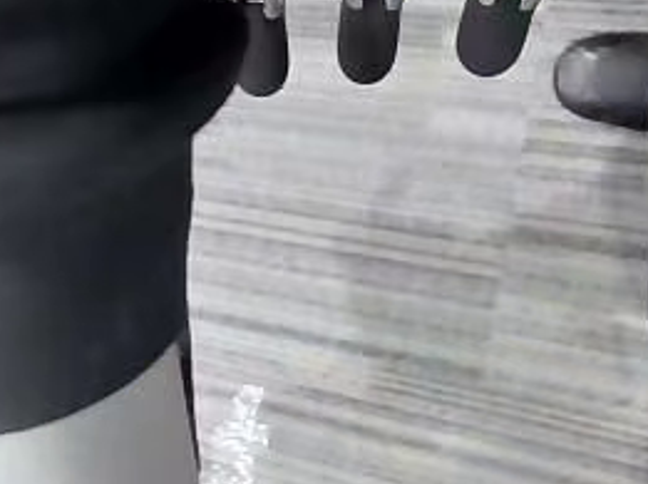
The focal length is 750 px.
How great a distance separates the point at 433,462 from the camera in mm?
597

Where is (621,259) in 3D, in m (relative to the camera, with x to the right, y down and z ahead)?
(0.214, 0.012, 0.542)

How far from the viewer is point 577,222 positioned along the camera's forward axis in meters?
0.55

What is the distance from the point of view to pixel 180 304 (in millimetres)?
75

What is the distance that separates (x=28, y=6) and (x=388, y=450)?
593mm

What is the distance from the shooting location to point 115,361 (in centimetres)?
6.8

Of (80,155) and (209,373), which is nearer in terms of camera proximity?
(80,155)

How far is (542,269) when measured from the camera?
0.56 metres

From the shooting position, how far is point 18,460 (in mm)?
68

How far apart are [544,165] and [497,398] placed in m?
0.18

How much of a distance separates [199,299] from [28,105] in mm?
630

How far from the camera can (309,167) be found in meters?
0.63

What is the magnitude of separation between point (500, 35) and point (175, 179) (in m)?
0.14

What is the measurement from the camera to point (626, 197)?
1.773ft

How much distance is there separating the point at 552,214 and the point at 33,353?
533 millimetres

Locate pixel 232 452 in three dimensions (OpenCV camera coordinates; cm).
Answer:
(-7.8, 17.7, 66.3)

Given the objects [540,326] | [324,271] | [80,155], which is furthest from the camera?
[324,271]

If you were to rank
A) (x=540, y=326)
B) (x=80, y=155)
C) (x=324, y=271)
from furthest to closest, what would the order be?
(x=324, y=271) → (x=540, y=326) → (x=80, y=155)

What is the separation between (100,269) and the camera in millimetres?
63

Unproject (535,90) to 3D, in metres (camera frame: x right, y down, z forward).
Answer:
(0.160, -0.116, 0.563)

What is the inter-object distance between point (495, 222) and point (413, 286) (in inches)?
3.24

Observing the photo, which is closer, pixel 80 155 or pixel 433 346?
pixel 80 155

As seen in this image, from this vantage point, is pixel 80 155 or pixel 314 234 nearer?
pixel 80 155
